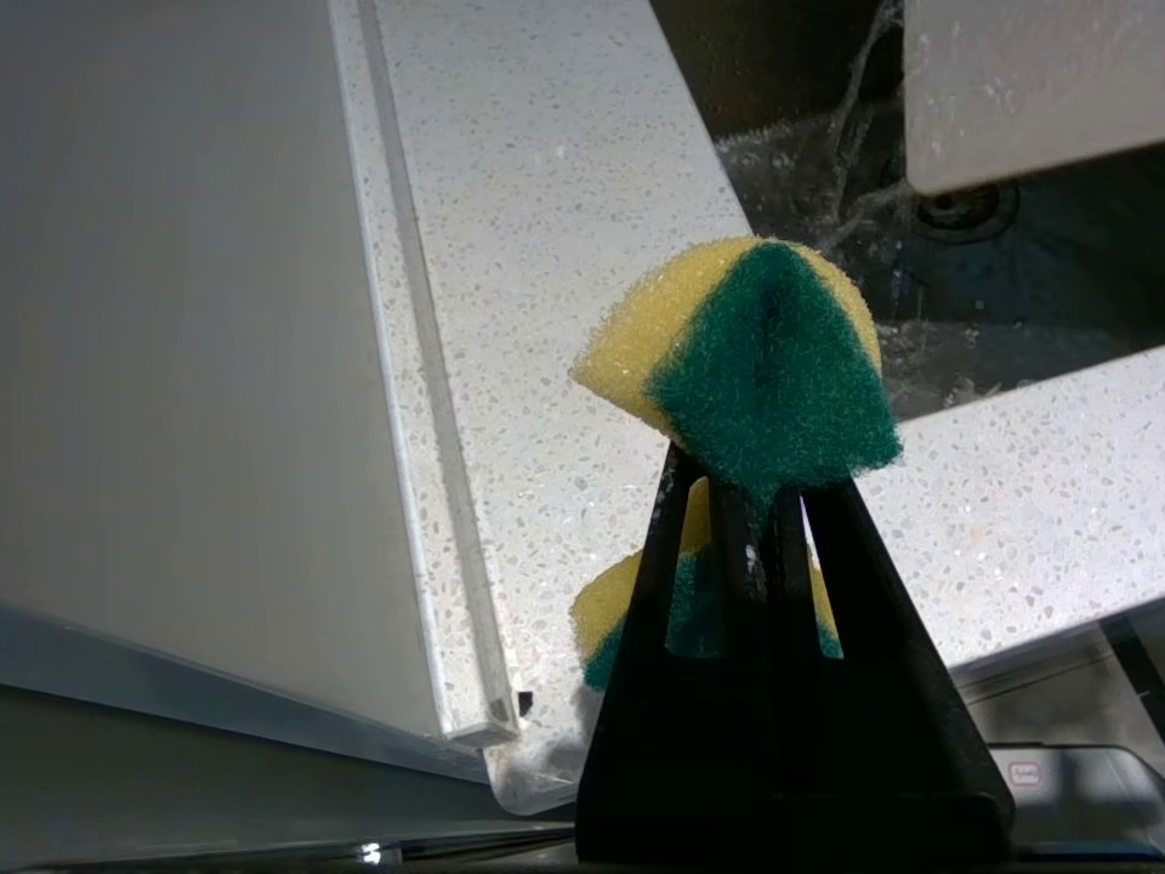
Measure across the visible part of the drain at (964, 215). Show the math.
Physical size ≈ 9.6 cm
Endpoints: (913, 226), (1017, 205)
Size in the image = √((1017 − 913)² + (226 − 205)²) = 106 px
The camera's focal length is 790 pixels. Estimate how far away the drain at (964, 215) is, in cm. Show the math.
Distance from the camera = focal length × physical size ÷ size in the image = 790 × 9.6 ÷ 106 = 71.5 cm
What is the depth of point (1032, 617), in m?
0.291
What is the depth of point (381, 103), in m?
0.424
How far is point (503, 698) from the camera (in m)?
0.282
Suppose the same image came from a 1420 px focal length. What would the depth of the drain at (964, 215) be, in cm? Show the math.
Distance from the camera = focal length × physical size ÷ size in the image = 1420 × 9.6 ÷ 106 = 128.6 cm
